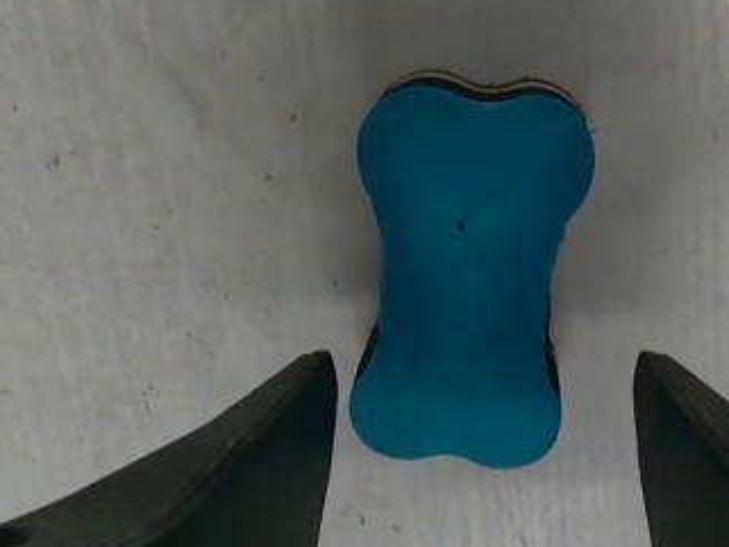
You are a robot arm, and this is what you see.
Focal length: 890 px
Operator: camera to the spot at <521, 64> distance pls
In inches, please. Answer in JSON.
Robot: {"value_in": 6}
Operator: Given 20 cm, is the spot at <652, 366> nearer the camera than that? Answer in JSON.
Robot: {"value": true}
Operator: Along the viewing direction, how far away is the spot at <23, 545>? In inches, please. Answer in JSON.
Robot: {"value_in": 3}
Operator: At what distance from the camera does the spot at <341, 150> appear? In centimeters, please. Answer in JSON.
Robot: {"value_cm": 17}
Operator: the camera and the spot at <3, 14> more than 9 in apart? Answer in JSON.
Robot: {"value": false}
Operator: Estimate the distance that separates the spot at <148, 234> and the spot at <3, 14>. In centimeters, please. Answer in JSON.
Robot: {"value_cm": 5}
